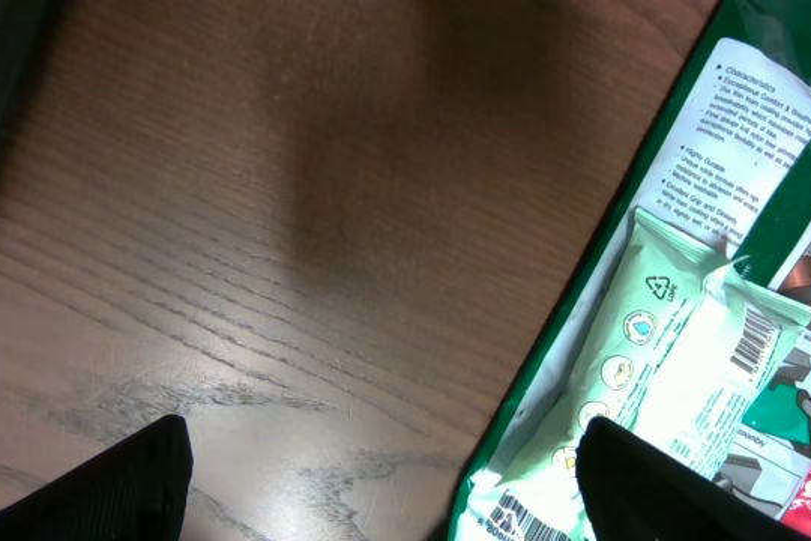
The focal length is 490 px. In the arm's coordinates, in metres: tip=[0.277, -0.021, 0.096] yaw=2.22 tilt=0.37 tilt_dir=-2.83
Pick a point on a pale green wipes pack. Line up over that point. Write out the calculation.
Pale green wipes pack: at (693, 337)
Where the gripper would land: (345, 325)
Offset right in the image ≈ 0.128 m
Offset up in the image ≈ 0.000 m
Image right, in the arm's axes = (cos(yaw), sin(yaw)) = (cos(2.22), sin(2.22)) = (-0.605, 0.797)
Image up, in the arm's axes = (-sin(yaw), cos(yaw)) = (-0.797, -0.605)
Move = offset right * image right + offset up * image up = 0.128 * (-0.605, 0.797) + 0.000 * (-0.797, -0.605) = (-0.077, 0.102) m
New position = tip + move = (0.277, -0.021) + (-0.077, 0.102) = (0.200, 0.081) m
Distance to move = sqrt((-0.077)^2 + 0.102^2) = 0.128 m
Lined up before moving (within 0.02 m)? 0.128 >= 0.02, so no
